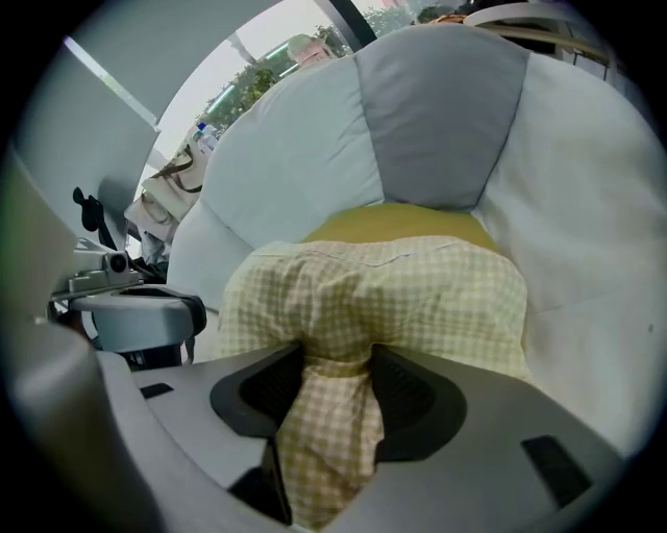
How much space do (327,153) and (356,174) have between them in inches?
2.30

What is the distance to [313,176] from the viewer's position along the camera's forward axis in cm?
24.2

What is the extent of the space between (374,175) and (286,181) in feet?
0.508

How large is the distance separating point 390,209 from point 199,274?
39.1 cm

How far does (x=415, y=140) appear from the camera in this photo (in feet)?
0.477

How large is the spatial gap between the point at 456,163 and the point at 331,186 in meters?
0.182

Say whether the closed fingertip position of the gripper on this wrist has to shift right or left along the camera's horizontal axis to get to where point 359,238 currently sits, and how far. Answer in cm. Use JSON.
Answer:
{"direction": "right", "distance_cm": 3.8}

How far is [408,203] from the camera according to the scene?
0.195 metres

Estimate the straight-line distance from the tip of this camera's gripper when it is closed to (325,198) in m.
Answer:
0.226

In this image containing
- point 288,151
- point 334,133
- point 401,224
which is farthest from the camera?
point 288,151

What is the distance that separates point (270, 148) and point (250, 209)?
0.414ft

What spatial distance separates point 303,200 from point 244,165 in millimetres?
158

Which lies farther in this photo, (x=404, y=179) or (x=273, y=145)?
(x=273, y=145)

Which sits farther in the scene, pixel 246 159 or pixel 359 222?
pixel 246 159

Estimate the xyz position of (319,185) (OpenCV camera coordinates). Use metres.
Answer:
(-0.024, -0.138, 0.247)

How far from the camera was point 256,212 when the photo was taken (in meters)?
0.287

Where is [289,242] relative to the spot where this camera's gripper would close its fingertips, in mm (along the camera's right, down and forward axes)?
(-78, -101, 184)

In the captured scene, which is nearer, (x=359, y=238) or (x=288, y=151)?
(x=359, y=238)

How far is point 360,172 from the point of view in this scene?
22.3 cm

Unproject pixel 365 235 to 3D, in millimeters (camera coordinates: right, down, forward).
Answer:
(39, -39, 191)

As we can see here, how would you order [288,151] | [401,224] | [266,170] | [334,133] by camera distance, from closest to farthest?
[401,224] < [334,133] < [288,151] < [266,170]

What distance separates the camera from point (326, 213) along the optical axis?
10.50 inches

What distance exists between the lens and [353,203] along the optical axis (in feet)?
0.809

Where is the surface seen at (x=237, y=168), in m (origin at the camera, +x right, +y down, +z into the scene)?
(-0.205, -0.210, 0.269)

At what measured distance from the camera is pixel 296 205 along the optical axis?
0.886 feet

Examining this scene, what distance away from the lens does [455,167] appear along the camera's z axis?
13.5 cm
